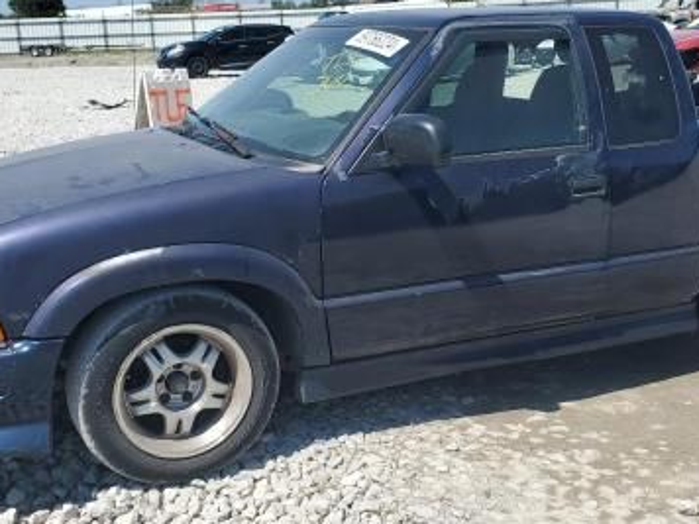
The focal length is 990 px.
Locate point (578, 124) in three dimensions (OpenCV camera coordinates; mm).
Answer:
(991, -596, 4247)

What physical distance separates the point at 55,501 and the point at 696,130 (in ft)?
10.3

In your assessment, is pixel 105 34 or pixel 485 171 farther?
pixel 105 34

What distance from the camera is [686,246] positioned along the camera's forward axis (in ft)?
14.8

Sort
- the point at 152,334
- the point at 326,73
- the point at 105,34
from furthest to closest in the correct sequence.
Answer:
1. the point at 105,34
2. the point at 326,73
3. the point at 152,334

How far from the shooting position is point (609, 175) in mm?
4230

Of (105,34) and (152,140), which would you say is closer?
(152,140)

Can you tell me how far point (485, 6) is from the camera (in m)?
4.62

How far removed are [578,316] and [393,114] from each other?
1242 mm

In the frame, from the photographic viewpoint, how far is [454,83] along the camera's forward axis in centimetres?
408

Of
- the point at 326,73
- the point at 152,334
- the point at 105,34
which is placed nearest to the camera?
the point at 152,334

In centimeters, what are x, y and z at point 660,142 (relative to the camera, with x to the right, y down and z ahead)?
(140, -54, 440)

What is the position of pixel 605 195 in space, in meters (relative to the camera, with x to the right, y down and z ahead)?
(1.11, -0.29, 4.23)

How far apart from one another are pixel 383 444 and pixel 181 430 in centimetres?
84

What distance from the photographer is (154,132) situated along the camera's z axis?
15.7 feet

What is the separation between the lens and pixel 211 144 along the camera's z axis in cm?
429

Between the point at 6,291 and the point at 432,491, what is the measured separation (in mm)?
1664

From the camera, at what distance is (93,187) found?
12.4ft

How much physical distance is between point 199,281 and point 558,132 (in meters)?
1.66

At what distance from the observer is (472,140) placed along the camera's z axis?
407 cm

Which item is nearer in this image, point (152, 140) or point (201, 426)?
point (201, 426)

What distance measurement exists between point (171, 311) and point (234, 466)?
70 cm

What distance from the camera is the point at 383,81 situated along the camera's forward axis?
402 cm
